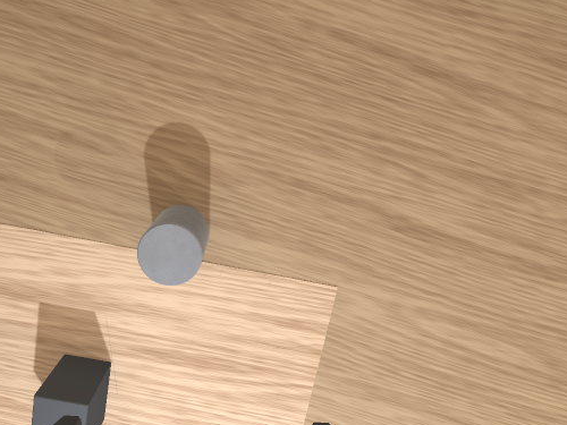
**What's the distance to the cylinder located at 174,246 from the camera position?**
Roughly 39.4 cm

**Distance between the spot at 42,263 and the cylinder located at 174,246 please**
Roughly 15.4 cm

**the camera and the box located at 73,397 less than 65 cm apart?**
Yes

